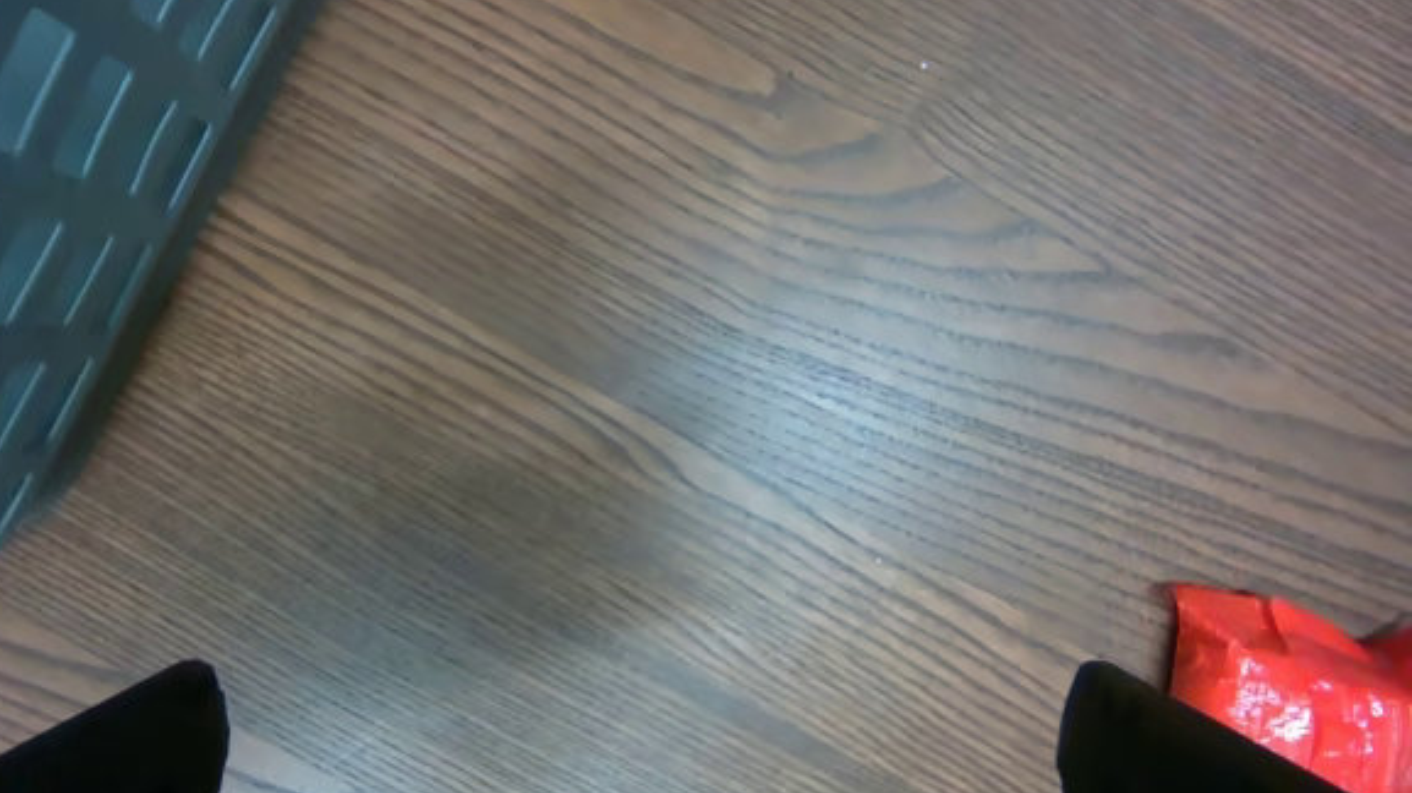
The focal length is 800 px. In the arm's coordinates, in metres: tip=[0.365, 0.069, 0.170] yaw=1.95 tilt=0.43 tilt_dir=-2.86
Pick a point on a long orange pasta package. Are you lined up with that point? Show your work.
Long orange pasta package: at (1305, 688)
Spot straight below the gripper: (605, 507)
Error right in the picture ≈ 0.223 m
Error up in the picture ≈ -0.053 m
Picture right, in the arm's axes = (cos(yaw), sin(yaw)) = (cos(1.95), sin(1.95)) = (-0.370, 0.929)
Picture up, in the arm's axes = (-sin(yaw), cos(yaw)) = (-0.929, -0.370)
Move = error right × picture right + error up × picture up = 0.223 × (-0.370, 0.929) + (-0.053) × (-0.929, -0.370) = (-0.033, 0.227) m
New position = tip + move = (0.365, 0.069) + (-0.033, 0.227) = (0.332, 0.296) m
Length of the move = √((-0.033)² + 0.227²) = 0.229 m
Lined up (within 0.02 m)? 0.229 ≥ 0.02, so no
